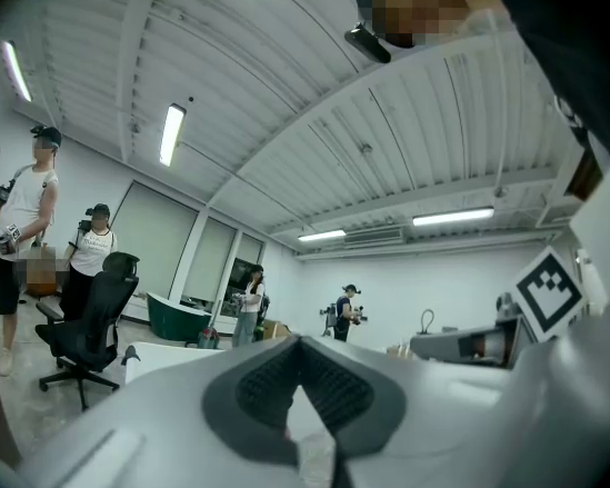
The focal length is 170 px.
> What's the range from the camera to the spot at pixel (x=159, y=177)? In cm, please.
237.0
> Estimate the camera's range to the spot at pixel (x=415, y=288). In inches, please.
120.0
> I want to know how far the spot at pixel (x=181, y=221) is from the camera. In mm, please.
2936
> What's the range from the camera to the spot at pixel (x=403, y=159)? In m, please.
1.753
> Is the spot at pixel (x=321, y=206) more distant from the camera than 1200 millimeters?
Yes
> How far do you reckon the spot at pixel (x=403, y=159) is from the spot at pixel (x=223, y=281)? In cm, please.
386.5
